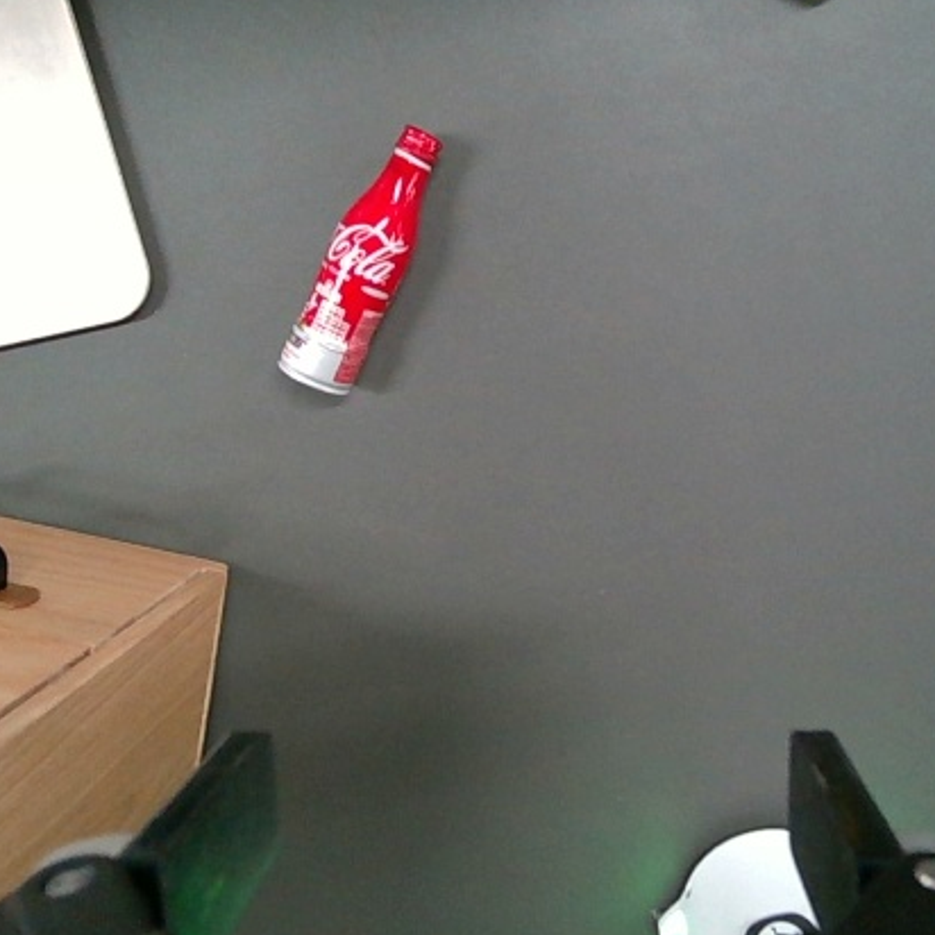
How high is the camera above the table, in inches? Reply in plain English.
The camera is at 25.6 inches.

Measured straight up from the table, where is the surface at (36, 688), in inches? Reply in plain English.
It's 8.5 inches up.

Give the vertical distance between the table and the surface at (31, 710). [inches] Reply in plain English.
Its height is 9.4 inches.

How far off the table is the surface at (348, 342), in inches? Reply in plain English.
Its height is 2.1 inches.

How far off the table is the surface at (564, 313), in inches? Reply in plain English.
Its height is 0.0 inches.

